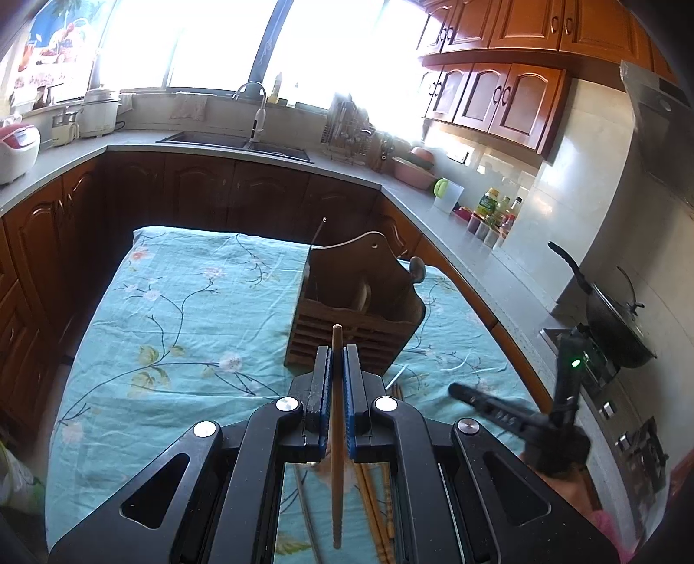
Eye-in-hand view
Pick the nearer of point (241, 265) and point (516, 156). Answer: Point (241, 265)
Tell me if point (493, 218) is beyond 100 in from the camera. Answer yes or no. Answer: No
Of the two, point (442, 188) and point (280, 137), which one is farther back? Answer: Point (280, 137)
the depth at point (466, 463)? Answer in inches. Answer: ~2.0 in
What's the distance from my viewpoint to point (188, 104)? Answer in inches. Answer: ~46.8 in
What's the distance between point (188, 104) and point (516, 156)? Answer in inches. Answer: ~73.5 in
